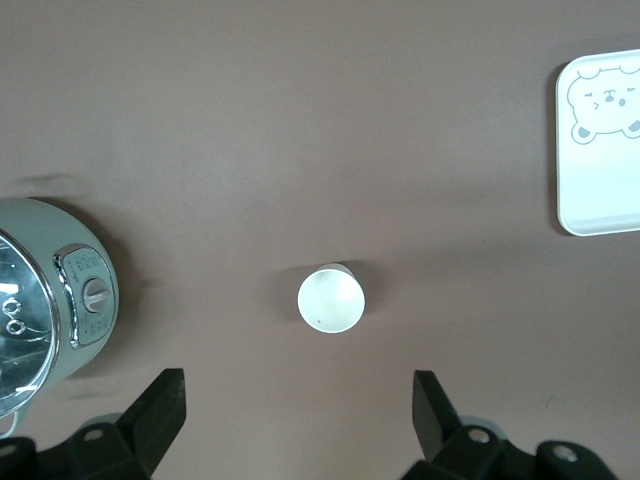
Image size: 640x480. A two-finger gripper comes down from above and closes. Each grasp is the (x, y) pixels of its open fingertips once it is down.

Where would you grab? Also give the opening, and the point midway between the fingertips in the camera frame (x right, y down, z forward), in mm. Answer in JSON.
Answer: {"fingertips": [[295, 291], [366, 294]], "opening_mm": 90, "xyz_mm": [10, 63, 499]}

